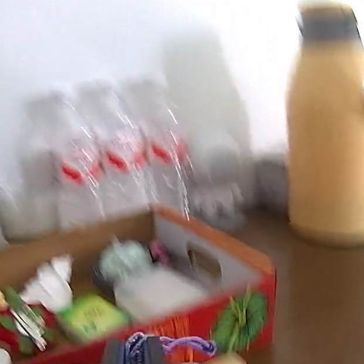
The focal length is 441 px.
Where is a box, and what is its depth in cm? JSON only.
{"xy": [195, 317], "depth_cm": 31.7}
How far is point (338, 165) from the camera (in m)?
0.510
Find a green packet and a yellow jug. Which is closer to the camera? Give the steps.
Green packet: at (92, 317), depth: about 40.6 cm
Yellow jug: at (336, 128), depth: about 49.4 cm
Depths: 40.6 < 49.4
Answer: green packet
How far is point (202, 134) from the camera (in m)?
0.629
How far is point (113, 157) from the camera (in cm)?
56.1
